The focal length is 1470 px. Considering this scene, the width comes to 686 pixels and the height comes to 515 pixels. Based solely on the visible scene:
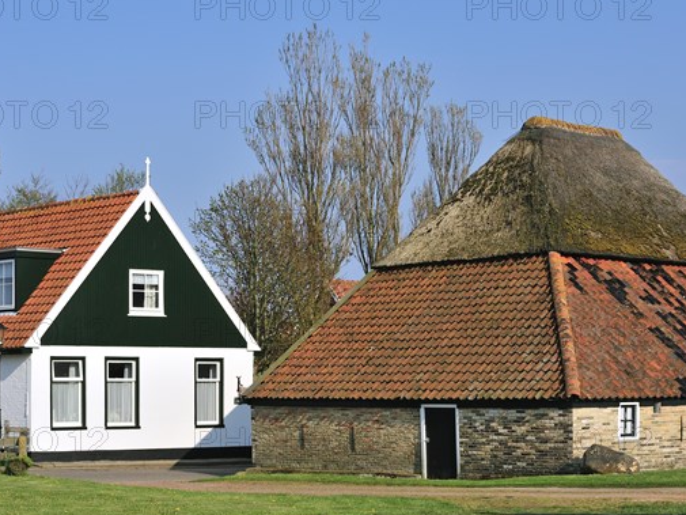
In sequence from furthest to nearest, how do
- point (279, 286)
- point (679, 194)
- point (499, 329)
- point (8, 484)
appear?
point (279, 286), point (679, 194), point (499, 329), point (8, 484)

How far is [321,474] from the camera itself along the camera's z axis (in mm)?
36018

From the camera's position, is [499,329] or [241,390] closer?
[499,329]

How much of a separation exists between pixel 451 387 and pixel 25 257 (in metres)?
14.0

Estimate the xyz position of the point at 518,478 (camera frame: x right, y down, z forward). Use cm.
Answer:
(386, 487, 3238)

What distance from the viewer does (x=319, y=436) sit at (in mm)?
37206

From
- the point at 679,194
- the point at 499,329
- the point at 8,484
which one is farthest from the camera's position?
the point at 679,194

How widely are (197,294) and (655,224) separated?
13.8 m

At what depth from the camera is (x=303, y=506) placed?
25.4 metres

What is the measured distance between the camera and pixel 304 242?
180 ft

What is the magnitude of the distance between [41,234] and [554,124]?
51.6 feet

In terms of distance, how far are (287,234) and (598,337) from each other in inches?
803

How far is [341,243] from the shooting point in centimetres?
5725

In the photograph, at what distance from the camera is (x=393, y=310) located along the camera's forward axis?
39.1m

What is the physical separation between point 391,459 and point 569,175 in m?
10.0

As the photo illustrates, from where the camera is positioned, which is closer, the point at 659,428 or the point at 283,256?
the point at 659,428

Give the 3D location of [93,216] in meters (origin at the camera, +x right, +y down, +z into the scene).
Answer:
(-7.40, -1.21, 43.46)

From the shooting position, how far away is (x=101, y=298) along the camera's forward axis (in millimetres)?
42020

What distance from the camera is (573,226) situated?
127 ft

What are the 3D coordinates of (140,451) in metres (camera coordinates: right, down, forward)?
(-5.89, 5.65, 42.68)

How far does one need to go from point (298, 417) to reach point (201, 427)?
742 centimetres

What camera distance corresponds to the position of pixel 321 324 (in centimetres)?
3999

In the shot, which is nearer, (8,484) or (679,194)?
(8,484)
